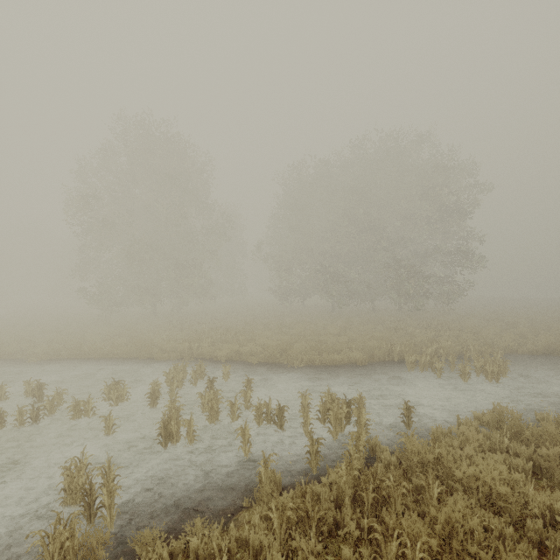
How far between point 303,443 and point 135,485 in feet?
11.8

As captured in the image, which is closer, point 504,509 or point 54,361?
point 504,509

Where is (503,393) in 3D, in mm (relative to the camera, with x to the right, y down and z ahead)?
(7467, 3784, 9352)

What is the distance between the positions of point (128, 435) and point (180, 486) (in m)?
2.95

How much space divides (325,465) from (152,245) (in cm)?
2492

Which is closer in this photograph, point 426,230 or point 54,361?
point 54,361

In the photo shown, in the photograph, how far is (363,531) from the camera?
4098mm

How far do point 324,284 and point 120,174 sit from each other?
21.9 m

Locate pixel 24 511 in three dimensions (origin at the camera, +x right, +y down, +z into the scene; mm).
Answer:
(-4444, 4033, 4879)

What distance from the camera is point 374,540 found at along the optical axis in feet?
13.2

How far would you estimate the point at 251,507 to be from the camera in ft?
15.3

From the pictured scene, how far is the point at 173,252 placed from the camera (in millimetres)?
27672

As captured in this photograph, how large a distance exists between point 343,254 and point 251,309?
43.6 ft

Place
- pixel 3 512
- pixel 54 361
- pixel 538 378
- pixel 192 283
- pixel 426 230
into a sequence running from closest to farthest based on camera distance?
1. pixel 3 512
2. pixel 538 378
3. pixel 54 361
4. pixel 426 230
5. pixel 192 283

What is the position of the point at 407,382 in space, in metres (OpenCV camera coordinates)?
(4.74, 3.83, 10.42)

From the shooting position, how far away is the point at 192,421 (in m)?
6.64

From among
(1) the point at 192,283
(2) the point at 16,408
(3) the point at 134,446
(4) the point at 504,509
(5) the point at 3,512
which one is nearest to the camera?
(4) the point at 504,509

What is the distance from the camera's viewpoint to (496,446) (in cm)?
593

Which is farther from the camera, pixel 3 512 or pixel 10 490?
pixel 10 490

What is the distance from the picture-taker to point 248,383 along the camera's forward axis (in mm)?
9219

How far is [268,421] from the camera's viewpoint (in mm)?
7453
